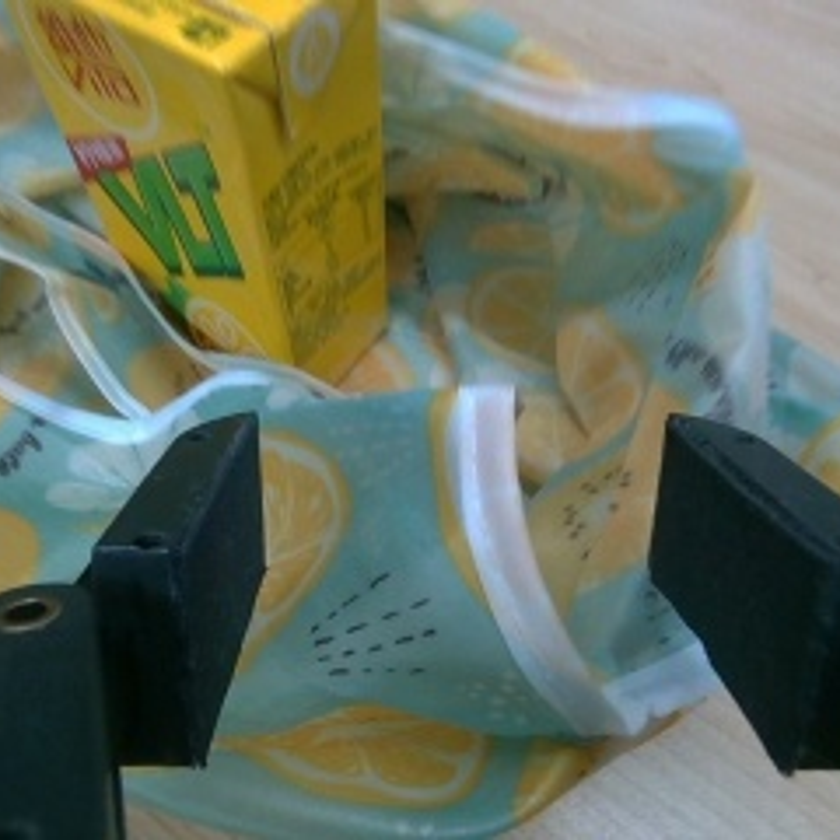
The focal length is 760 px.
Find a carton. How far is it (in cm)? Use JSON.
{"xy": [211, 96], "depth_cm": 13.3}
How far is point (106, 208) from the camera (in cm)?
18.5
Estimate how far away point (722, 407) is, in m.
0.146
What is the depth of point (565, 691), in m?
0.115
